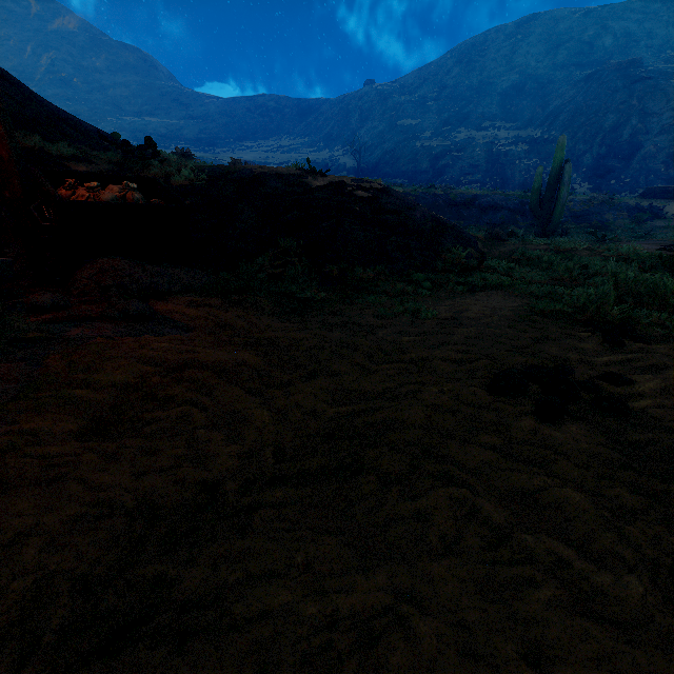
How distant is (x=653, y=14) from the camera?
56.4 meters

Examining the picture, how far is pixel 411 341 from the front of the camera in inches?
117

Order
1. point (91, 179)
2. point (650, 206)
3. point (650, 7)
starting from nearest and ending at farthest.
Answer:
point (91, 179) < point (650, 206) < point (650, 7)

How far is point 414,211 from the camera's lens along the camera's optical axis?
7934 millimetres

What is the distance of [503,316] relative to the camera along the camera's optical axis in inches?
147

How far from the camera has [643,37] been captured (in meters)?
54.5

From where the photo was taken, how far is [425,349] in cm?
274

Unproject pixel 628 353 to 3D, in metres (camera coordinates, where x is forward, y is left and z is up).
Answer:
(2.55, -2.20, -0.12)

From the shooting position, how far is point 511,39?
228 ft

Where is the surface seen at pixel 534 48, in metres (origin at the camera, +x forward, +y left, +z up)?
(62.47, -36.60, 53.39)

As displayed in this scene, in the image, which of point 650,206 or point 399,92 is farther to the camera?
point 399,92

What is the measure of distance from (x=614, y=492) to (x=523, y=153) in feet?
176

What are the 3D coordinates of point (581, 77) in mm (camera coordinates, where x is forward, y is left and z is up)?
(50781, -36896, 39117)

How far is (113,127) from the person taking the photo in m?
77.8

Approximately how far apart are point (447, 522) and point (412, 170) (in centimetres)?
5609

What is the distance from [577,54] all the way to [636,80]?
24.2 metres

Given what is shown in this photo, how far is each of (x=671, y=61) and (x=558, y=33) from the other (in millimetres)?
25291

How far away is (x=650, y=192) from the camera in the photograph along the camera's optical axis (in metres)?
23.9

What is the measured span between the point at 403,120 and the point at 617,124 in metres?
35.1

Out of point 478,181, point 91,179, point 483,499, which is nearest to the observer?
point 483,499

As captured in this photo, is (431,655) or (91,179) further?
(91,179)

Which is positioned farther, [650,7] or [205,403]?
[650,7]

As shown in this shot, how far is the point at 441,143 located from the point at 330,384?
59.1 meters
